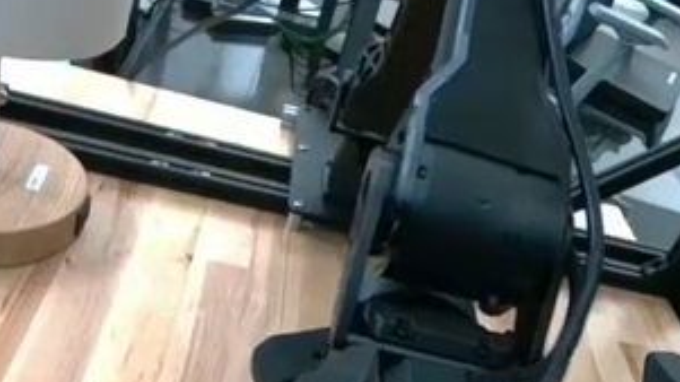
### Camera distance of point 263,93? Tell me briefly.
Point 263,93 sits 2593 mm from the camera.

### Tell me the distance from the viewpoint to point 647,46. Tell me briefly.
Seen from the camera, point 647,46 lies at a depth of 2232 mm.

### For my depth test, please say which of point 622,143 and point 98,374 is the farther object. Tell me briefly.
Given point 622,143 and point 98,374, the farther one from the lens is point 622,143.

